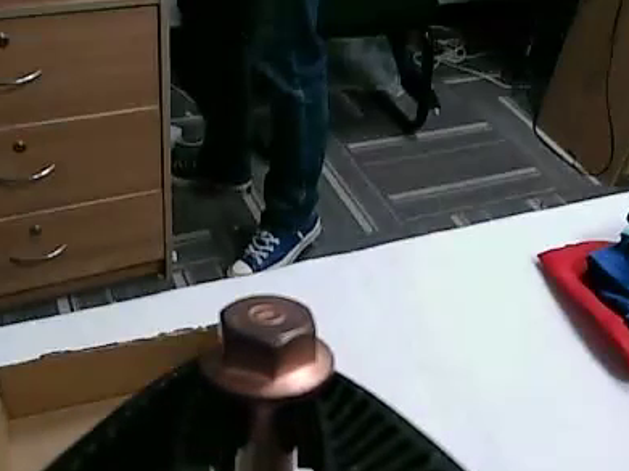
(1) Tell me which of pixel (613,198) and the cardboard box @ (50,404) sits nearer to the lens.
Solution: cardboard box @ (50,404)
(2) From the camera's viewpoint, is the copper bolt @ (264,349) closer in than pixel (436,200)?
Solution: Yes.
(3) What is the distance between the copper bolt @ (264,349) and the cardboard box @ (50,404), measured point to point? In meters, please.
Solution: 0.405
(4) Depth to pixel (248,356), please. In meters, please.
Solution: 0.118
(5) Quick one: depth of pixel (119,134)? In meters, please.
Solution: 1.369
